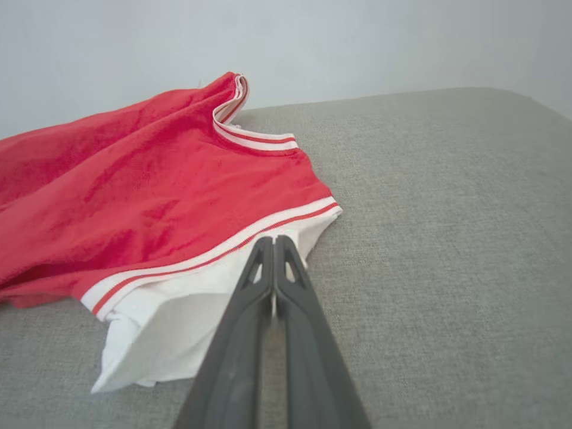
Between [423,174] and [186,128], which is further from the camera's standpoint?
[186,128]

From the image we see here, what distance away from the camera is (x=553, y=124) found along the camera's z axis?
0.30 metres

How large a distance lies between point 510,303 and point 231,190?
0.19 metres

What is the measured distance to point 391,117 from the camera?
1.083ft

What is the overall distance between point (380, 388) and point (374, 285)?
2.13 inches

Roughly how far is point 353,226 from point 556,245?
0.12 metres

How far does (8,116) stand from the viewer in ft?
1.92

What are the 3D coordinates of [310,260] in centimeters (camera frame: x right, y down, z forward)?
(1.6, 2.9, 18.0)

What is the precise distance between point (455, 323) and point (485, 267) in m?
0.04

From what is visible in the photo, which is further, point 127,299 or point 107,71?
point 107,71

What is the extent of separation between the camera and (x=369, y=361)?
135mm

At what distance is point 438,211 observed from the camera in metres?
0.20

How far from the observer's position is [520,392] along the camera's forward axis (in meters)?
0.12

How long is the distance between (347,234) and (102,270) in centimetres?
15.4

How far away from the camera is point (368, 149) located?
273mm

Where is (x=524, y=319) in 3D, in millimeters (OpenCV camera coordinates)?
(122, 54, 142)

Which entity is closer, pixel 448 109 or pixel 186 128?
pixel 186 128

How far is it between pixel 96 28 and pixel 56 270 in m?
0.51

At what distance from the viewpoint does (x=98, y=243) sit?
0.18 meters

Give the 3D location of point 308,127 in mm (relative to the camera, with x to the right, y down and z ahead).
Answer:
(26, -95, 326)

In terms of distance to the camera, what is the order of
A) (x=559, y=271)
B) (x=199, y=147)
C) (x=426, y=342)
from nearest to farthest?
(x=426, y=342)
(x=559, y=271)
(x=199, y=147)

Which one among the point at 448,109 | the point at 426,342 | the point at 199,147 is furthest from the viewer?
the point at 448,109

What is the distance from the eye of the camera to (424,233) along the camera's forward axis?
18.8 cm
